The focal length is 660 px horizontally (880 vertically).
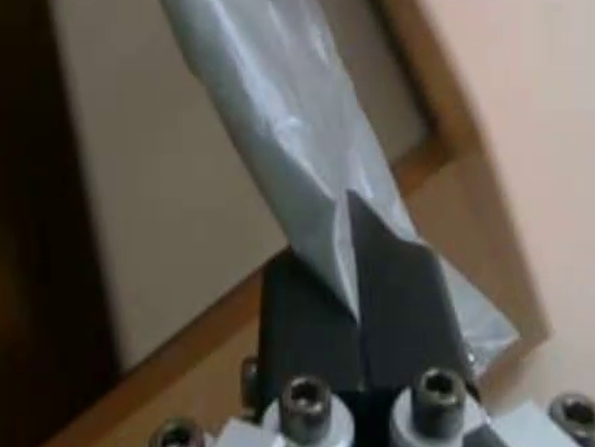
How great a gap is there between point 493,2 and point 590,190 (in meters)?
0.16

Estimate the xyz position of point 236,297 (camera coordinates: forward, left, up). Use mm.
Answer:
(271, 25, -22)

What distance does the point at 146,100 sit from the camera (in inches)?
12.27

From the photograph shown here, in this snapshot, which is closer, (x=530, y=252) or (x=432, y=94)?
(x=432, y=94)

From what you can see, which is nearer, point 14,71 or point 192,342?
point 192,342

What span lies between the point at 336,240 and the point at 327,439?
0.120ft

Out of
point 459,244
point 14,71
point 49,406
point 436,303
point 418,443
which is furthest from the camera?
point 14,71

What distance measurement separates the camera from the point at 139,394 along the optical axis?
28.4 centimetres

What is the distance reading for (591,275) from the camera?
0.52 m

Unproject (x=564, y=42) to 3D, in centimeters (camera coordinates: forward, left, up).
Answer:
(56.9, -23.3, 11.8)

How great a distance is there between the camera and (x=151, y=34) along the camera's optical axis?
0.32m

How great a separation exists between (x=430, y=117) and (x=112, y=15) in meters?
0.18

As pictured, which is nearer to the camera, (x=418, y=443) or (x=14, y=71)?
(x=418, y=443)

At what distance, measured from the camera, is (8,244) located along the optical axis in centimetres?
57.3

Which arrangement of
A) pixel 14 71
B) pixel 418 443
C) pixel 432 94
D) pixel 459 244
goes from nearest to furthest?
1. pixel 418 443
2. pixel 432 94
3. pixel 459 244
4. pixel 14 71

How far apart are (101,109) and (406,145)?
15.8 cm

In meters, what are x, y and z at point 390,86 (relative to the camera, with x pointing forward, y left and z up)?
(0.255, -0.036, 0.040)

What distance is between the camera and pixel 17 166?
2.059 feet

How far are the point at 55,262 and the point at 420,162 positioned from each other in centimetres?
46.4

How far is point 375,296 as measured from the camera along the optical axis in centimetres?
12.0

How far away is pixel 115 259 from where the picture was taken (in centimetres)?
30.1

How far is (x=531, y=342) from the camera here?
0.50 meters

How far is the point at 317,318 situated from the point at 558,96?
1.654ft
